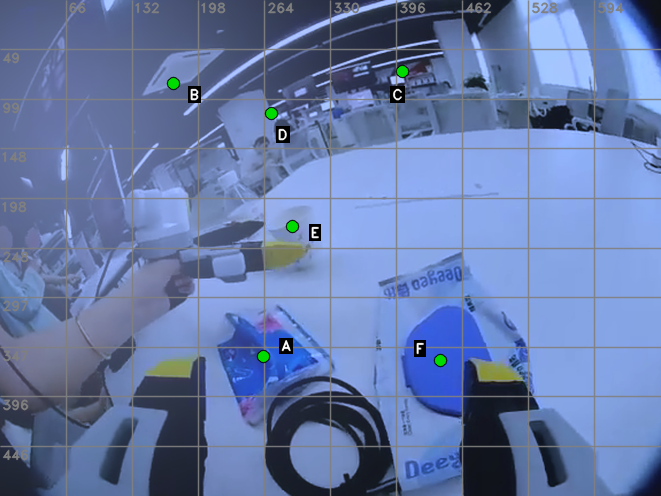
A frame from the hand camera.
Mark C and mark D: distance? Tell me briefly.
11.5 ft
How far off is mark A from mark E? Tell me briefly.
roughly 0.6 ft
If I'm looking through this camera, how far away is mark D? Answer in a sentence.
It's 17.4 ft away.
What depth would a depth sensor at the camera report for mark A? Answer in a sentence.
That's 0.7 ft.
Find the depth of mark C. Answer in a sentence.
Its depth is about 15.7 ft.
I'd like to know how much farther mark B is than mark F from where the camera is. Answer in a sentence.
It's 7.2 ft farther away.
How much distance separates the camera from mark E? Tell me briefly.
Roughly 1.1 ft from the viewpoint.
